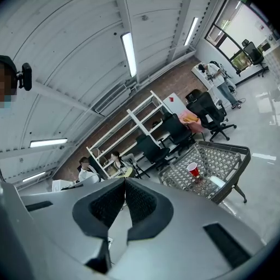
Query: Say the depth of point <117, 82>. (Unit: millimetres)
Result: Looks like 2168 millimetres.
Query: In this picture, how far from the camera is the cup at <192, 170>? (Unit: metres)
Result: 0.520 metres or so.
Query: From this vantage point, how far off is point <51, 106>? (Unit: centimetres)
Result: Close to 113.8 centimetres.
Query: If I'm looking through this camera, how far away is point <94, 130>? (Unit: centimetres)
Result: Maybe 308.5 centimetres.
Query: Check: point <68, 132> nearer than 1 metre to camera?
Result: No.
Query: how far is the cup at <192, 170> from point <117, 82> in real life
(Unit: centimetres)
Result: 277.3 centimetres
